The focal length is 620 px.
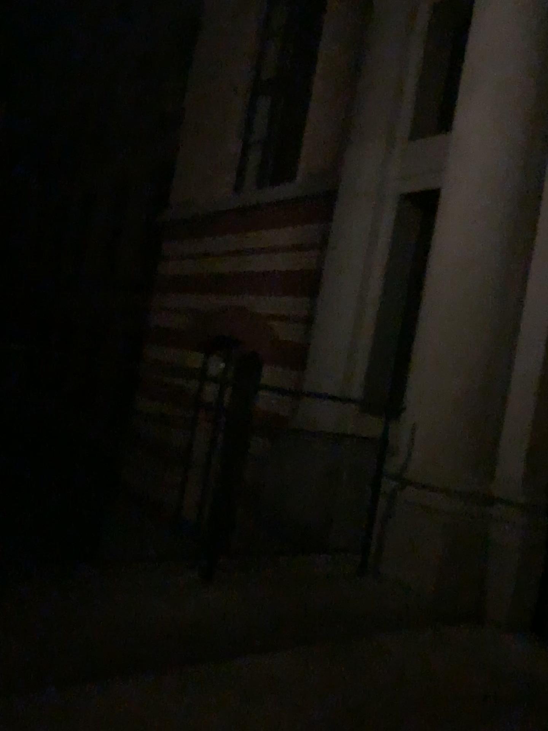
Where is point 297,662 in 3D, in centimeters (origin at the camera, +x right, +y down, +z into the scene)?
(10, 131, 264)

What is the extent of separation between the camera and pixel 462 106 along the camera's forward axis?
3941mm

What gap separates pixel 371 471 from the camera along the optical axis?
3727mm

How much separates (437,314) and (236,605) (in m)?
2.14

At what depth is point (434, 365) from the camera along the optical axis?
12.7 ft

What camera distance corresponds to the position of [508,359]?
3.86 meters

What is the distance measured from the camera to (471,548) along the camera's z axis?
11.8ft

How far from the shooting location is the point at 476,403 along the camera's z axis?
373 centimetres

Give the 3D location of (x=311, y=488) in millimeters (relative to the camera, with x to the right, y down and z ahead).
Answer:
(213, 731, 3445)

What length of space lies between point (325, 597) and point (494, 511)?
117 centimetres

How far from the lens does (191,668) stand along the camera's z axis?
8.01ft

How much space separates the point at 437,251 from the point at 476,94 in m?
1.01

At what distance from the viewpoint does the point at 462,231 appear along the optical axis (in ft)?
12.5

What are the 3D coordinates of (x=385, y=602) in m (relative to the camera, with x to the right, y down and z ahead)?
(0.60, 1.31, 3.29)

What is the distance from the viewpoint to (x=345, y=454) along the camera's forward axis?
3.57 metres

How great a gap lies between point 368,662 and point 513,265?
7.96ft
